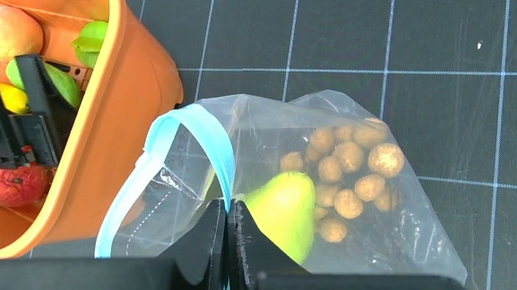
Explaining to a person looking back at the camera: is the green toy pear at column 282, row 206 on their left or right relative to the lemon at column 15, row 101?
left

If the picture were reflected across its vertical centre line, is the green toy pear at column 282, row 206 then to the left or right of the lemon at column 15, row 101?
left

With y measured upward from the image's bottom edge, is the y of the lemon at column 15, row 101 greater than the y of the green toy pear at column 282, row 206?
yes

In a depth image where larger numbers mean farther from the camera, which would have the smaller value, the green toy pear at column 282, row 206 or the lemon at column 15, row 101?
the green toy pear

